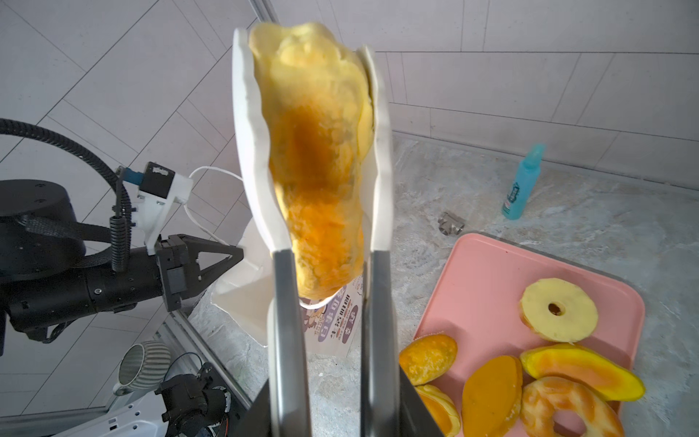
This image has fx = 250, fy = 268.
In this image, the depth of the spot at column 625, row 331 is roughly 0.364 m.
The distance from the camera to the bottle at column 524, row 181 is 0.398 m.
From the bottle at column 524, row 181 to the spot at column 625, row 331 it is 0.249 m.
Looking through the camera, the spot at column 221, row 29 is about 0.570 m away.
